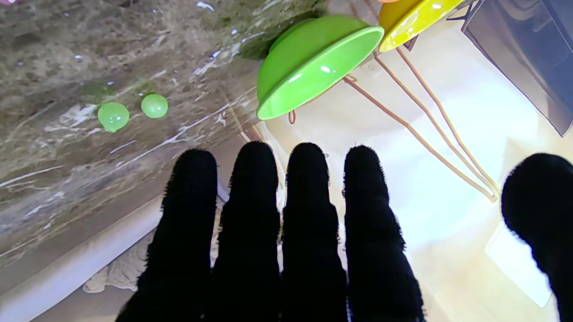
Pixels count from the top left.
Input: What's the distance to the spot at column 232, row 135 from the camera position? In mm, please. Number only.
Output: 599
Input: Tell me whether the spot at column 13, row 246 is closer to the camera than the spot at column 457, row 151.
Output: Yes
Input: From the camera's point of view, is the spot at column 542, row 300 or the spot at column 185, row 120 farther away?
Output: spot at column 542, row 300
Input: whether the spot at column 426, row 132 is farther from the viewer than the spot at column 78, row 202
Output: Yes
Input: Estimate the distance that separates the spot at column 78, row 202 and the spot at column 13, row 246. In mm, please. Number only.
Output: 103
